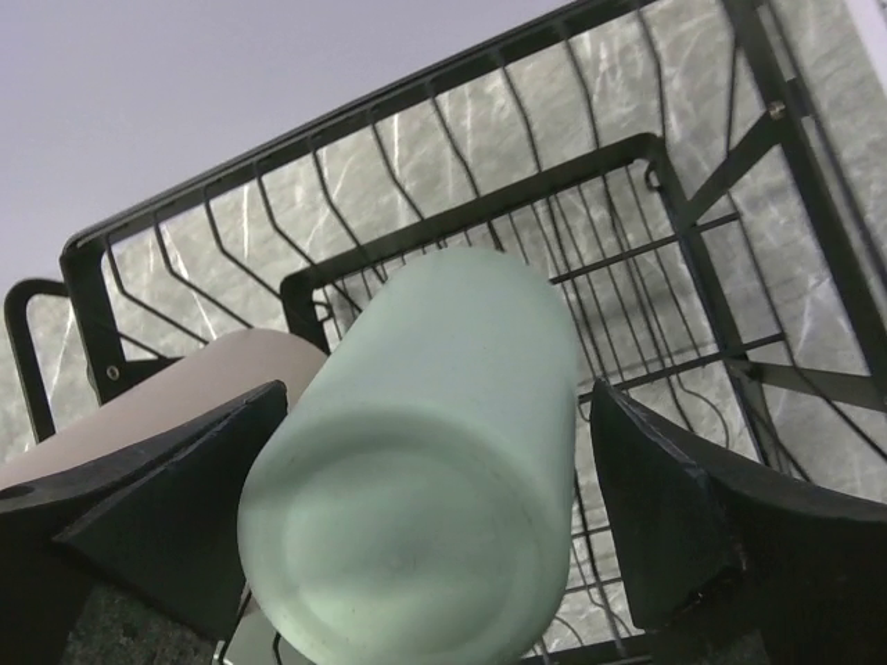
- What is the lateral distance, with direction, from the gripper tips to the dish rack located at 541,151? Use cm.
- Right: 7.0 centimetres
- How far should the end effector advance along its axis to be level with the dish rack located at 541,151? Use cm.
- 29.6 centimetres
